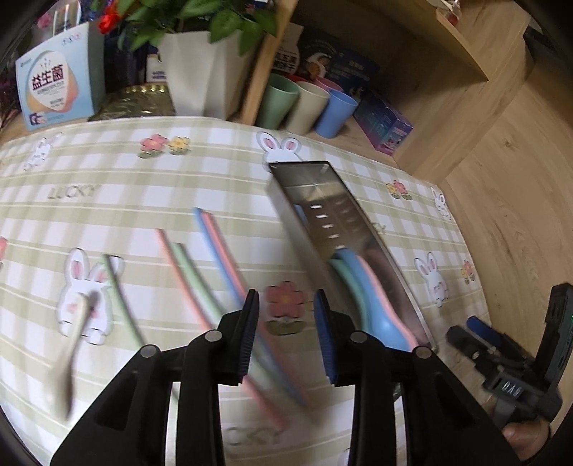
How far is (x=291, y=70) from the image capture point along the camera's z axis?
1.359 feet

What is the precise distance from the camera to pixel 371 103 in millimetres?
524

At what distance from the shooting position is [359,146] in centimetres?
50.4

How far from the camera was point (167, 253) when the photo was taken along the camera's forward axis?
0.196m

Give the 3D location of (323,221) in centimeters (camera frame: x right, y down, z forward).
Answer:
(5.1, -2.3, 28.6)

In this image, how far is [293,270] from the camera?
0.769 feet

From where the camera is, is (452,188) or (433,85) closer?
(433,85)

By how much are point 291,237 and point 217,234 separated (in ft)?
0.269

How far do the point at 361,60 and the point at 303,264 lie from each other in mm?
603

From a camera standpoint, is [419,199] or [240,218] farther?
[419,199]

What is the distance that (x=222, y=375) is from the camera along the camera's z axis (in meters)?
0.063

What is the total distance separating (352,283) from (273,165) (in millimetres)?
161

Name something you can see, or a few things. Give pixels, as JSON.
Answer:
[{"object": "pale spoon", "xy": [77, 337]}]

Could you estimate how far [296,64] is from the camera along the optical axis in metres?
0.402

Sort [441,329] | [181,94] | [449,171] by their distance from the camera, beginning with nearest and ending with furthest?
[441,329] < [181,94] < [449,171]

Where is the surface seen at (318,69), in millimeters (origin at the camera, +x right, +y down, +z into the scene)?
(82, -412, 417)

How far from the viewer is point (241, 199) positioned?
26.1 centimetres

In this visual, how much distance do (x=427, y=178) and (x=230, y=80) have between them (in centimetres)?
52.3
